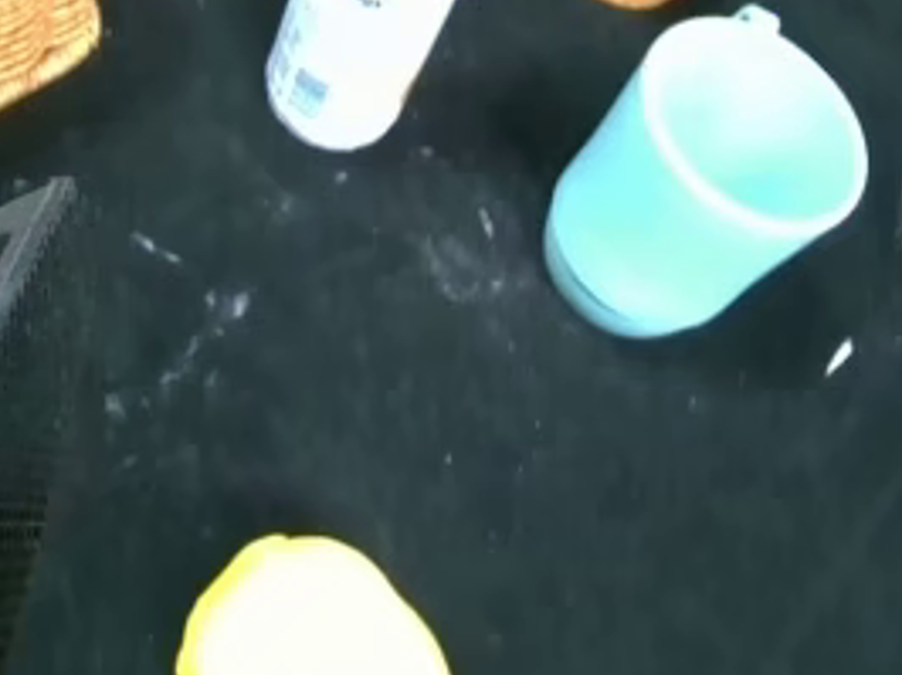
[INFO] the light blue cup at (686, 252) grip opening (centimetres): 7.3
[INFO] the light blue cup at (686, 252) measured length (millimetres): 113
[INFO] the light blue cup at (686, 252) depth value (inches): 13.7
